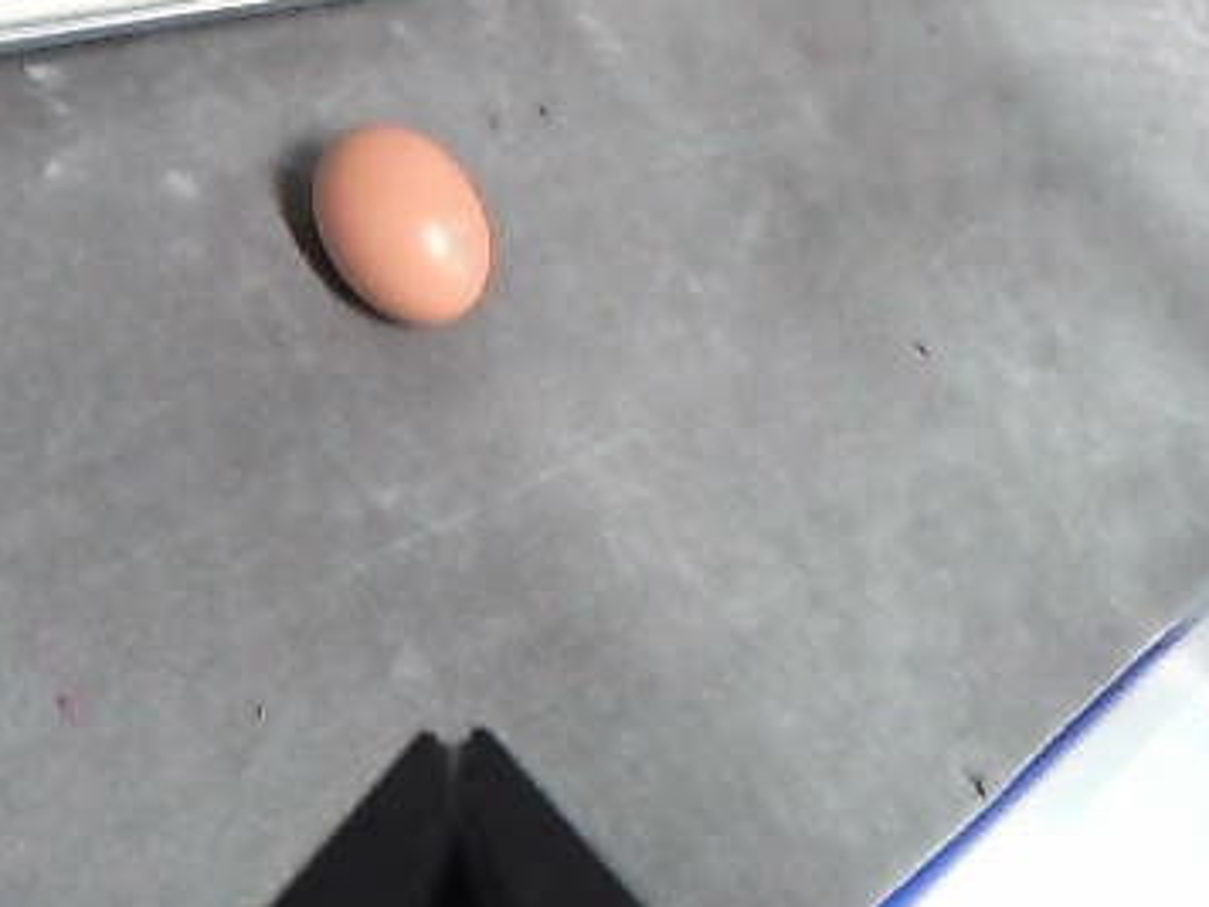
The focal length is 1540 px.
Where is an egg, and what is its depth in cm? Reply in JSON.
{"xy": [399, 212], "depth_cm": 41.1}
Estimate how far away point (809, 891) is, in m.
0.41
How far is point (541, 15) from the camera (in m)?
0.53
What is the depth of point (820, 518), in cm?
48.5
